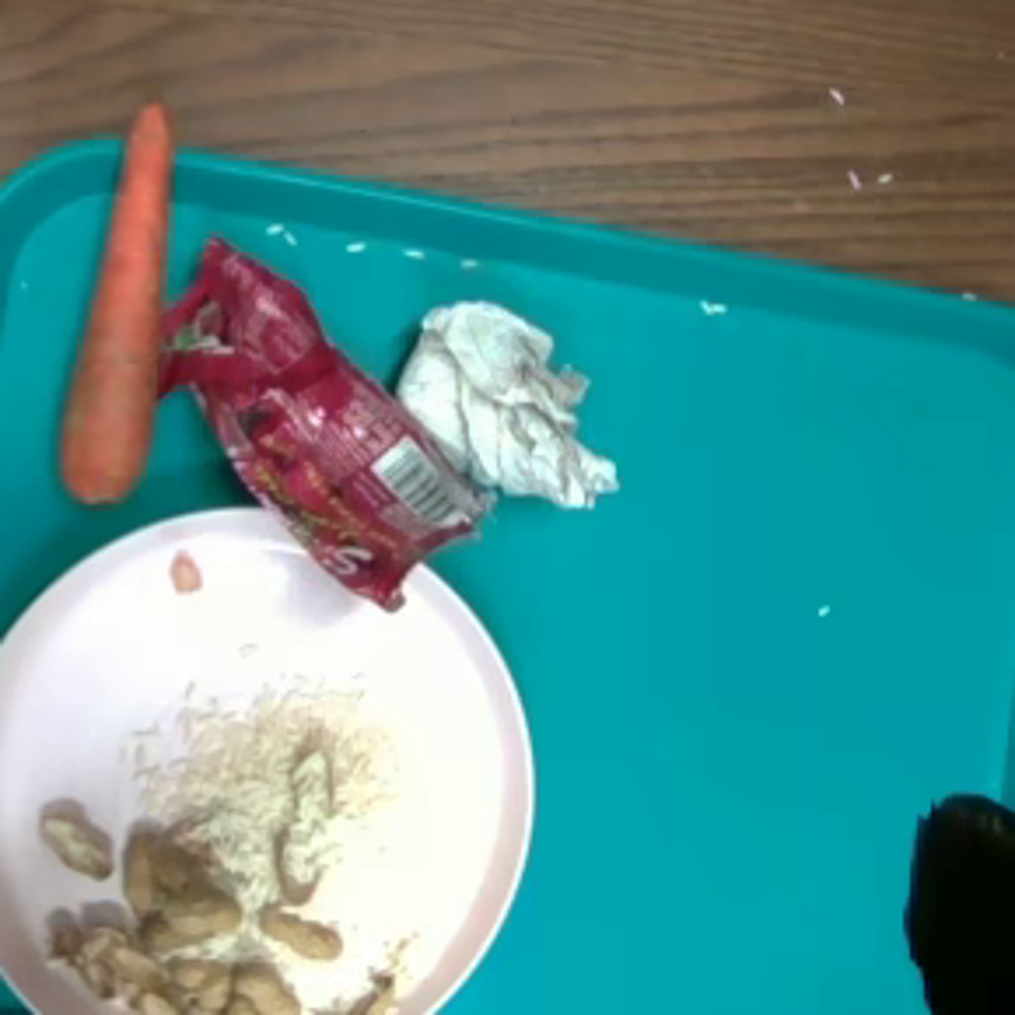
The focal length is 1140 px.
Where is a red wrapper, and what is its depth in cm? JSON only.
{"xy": [337, 456], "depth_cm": 37.5}
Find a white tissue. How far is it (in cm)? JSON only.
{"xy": [484, 393], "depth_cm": 36.4}
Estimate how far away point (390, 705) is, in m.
0.386
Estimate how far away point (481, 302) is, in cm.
40.3
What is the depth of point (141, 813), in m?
0.374
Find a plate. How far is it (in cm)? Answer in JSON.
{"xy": [127, 649], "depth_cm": 37.5}
